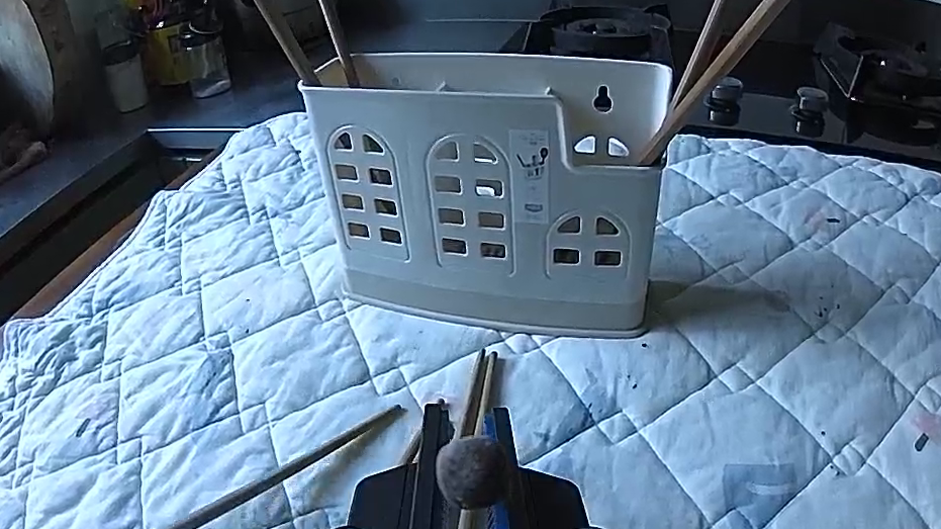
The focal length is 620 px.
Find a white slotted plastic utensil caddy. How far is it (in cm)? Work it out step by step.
Pixel: (484, 195)
Edges: (324, 182), (657, 200)
Span in the image = √((657 − 324)² + (200 − 182)²) = 333 px
True span ≈ 18.3 cm
Distance = focal length × true span ÷ span in the image = 620 × 18.3 ÷ 333 = 34.1 cm
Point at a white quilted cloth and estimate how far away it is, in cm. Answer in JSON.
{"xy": [832, 410], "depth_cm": 28.2}
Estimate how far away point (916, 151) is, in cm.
56.0
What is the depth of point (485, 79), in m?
0.34
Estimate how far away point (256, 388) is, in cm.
33.7
